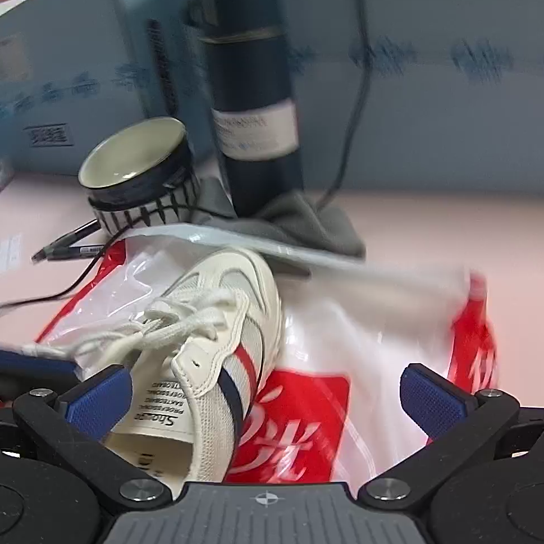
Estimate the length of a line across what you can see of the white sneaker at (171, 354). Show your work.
True span ≈ 7.2 cm
Endpoints: (125, 334), (256, 393)
Span in the image = √((256 − 125)² + (393 − 334)²) = 144 px
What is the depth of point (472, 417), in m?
0.076
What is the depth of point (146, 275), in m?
0.331
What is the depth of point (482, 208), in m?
0.366
